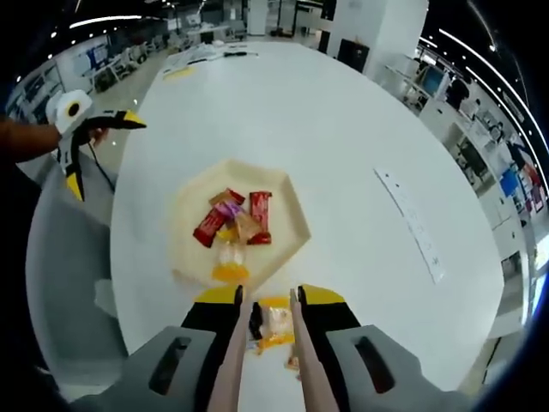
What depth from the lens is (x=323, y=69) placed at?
29.31 inches

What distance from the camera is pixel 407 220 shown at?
1.016 ft

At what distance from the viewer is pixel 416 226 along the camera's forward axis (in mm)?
304

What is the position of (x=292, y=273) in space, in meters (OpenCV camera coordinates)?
(0.029, 0.095, 0.249)

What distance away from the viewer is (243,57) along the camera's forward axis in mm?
763

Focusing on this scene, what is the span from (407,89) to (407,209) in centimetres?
306.6

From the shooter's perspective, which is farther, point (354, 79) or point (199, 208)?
point (354, 79)

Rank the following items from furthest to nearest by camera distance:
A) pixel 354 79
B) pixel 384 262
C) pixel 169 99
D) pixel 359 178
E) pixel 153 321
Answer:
pixel 354 79 → pixel 169 99 → pixel 359 178 → pixel 384 262 → pixel 153 321

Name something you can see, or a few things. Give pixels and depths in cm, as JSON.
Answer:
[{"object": "table", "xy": [343, 128], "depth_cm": 44.0}, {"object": "tray", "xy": [192, 192], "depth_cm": 28.2}, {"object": "wrapped snack", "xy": [276, 322], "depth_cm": 19.5}]

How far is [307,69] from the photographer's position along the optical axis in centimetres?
69.8

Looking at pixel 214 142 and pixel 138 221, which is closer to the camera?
pixel 138 221

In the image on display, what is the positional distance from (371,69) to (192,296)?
3010 mm

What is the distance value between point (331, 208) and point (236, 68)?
0.78 m

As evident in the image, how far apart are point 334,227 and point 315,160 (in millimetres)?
151

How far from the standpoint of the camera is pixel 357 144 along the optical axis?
1.346 feet

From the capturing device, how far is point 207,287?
229 millimetres

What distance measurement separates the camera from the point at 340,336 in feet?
0.18

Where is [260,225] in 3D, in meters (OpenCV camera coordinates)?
(-0.017, 0.025, 0.257)
